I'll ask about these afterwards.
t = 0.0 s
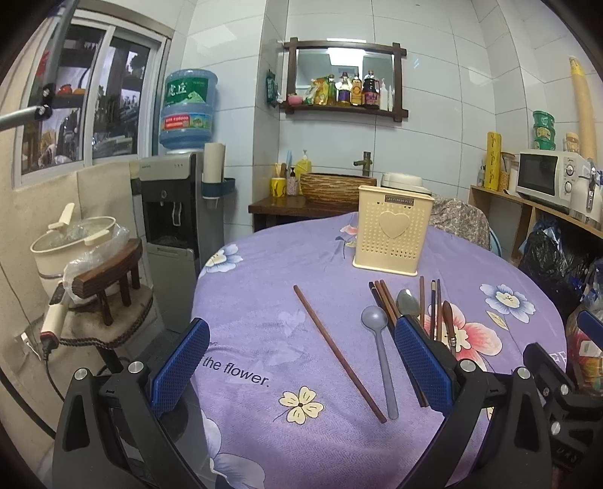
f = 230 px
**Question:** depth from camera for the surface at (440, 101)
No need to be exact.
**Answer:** Approximately 103cm.

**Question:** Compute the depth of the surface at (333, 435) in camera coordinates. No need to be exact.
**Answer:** Approximately 14cm.

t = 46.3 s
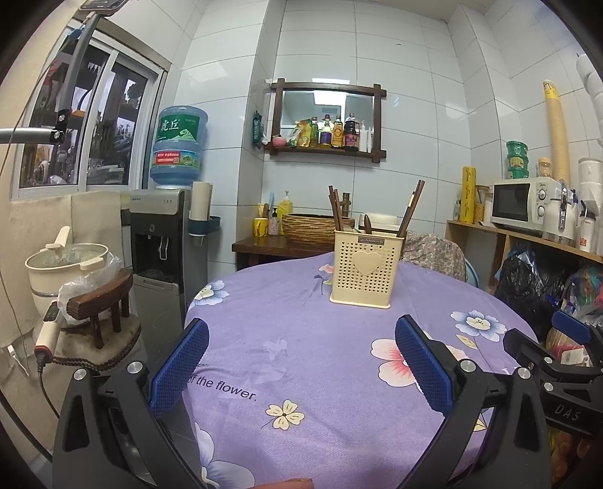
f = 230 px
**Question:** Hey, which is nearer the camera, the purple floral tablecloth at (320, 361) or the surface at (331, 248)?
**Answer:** The purple floral tablecloth at (320, 361).

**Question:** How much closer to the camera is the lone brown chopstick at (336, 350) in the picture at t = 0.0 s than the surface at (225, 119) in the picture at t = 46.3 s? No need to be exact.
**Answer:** 77cm.

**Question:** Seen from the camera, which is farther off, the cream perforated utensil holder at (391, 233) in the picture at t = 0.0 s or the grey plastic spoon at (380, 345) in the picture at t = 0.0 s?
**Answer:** The cream perforated utensil holder.

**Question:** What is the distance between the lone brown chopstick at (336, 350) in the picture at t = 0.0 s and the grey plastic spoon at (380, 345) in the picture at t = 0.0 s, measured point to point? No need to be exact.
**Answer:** Approximately 5cm.

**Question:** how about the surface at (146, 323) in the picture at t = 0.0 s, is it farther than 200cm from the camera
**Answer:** No.

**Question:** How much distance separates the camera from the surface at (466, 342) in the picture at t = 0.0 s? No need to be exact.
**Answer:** Approximately 23cm.

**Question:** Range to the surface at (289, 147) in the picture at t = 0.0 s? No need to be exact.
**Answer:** Approximately 133cm.

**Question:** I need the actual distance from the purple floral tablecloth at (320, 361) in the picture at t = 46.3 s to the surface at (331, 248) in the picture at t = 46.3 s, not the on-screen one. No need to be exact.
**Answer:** Approximately 82cm.

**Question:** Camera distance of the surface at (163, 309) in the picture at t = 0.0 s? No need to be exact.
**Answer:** Approximately 107cm.

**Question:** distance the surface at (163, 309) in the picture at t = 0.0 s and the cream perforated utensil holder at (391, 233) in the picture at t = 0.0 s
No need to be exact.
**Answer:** Approximately 120cm.

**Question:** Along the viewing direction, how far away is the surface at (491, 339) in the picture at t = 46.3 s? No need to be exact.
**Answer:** Approximately 30cm.

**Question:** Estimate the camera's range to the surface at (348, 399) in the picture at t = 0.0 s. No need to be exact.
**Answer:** Approximately 18cm.

